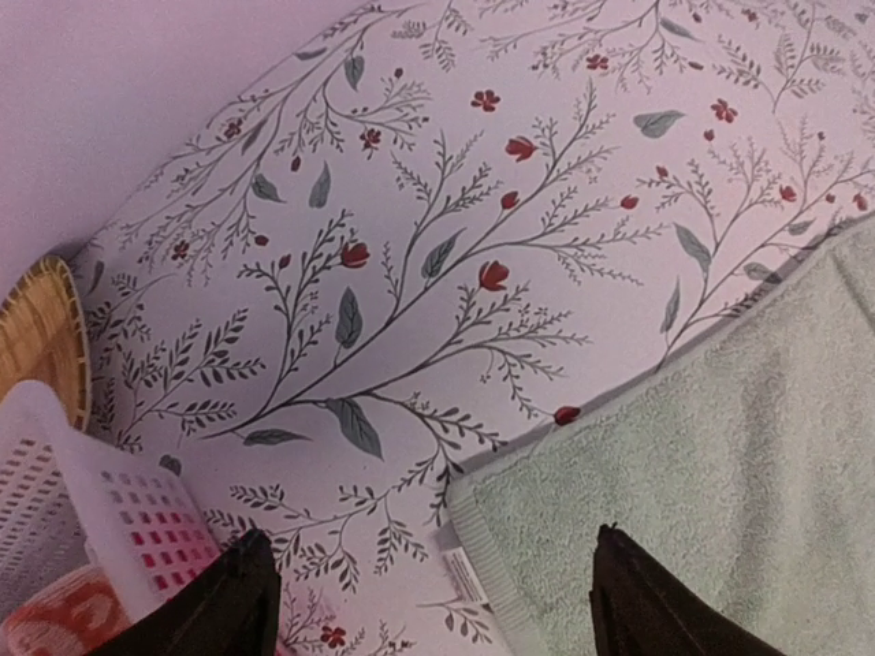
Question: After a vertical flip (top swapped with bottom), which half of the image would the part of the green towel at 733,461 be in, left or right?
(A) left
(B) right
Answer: (B) right

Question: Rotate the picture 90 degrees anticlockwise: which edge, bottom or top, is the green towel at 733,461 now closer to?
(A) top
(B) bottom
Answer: (A) top

